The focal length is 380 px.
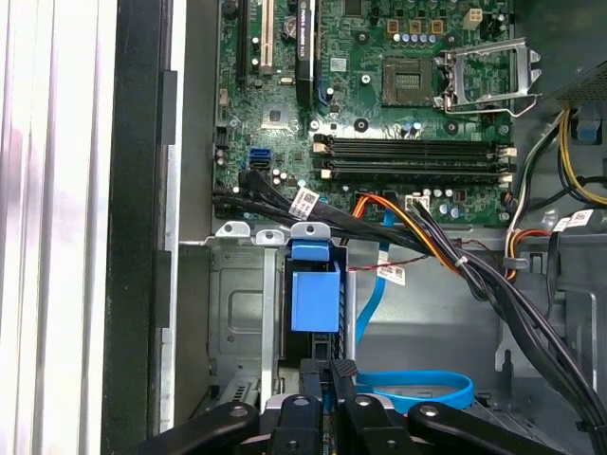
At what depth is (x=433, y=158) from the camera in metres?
0.30

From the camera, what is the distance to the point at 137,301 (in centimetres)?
14.9

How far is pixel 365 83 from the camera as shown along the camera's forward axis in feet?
1.02

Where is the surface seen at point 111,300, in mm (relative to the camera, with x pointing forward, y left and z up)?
(148, 75, -27)

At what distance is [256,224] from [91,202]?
150 mm

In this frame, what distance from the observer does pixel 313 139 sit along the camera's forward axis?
296mm

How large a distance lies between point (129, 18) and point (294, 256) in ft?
0.39

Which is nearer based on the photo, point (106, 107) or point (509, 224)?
point (509, 224)

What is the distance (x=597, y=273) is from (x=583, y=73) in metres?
0.13

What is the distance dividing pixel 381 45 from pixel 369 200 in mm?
139

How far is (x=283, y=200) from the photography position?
24.5cm

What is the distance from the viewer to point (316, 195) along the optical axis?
23.3 centimetres

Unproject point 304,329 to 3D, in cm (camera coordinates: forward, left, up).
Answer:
(16.4, -0.2, -4.3)

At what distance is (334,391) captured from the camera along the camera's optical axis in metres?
0.13

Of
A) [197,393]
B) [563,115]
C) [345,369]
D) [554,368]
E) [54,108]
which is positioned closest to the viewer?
[345,369]

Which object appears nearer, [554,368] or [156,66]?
[156,66]

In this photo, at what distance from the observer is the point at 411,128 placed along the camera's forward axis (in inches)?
12.12

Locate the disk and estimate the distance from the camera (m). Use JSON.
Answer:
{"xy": [313, 301], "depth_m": 0.165}
